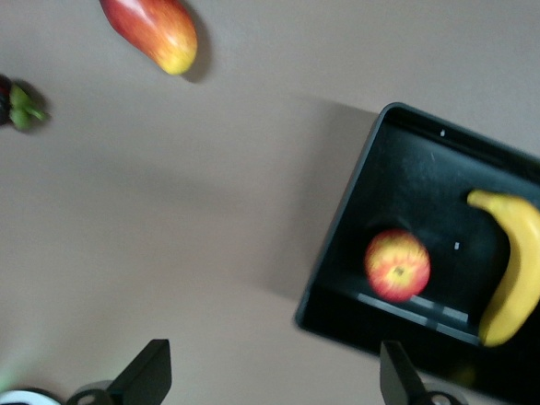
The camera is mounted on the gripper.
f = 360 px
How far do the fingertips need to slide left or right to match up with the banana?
Right 257 mm.
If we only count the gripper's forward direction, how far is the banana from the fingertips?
226 mm.
